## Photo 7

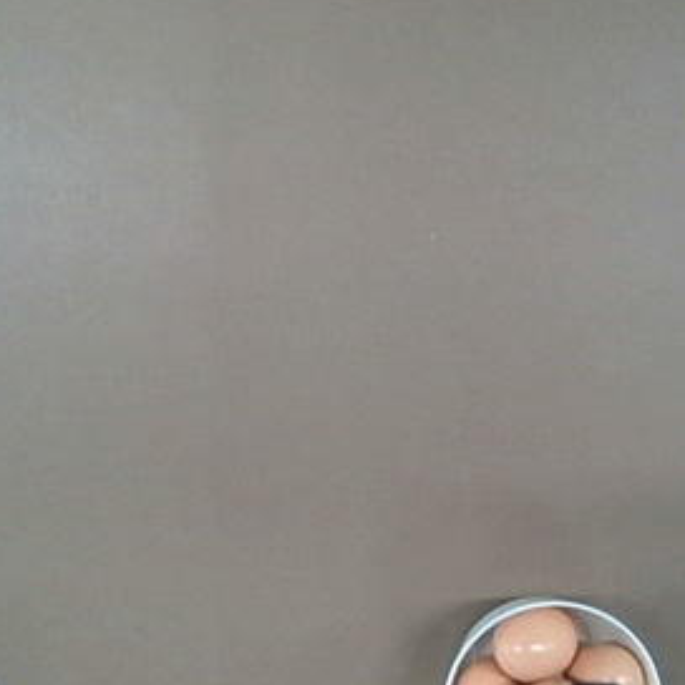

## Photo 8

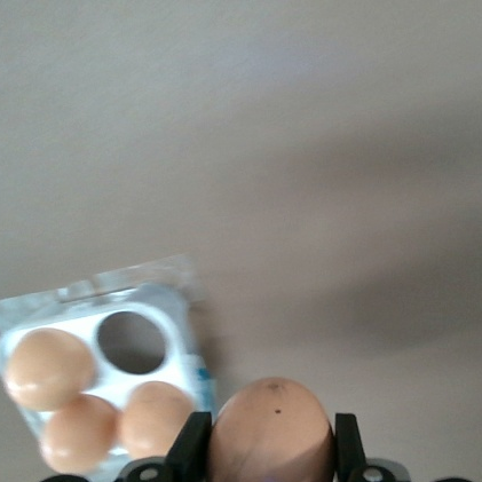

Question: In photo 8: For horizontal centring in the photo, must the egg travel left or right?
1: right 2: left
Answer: 1: right

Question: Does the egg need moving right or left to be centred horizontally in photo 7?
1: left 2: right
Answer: 1: left

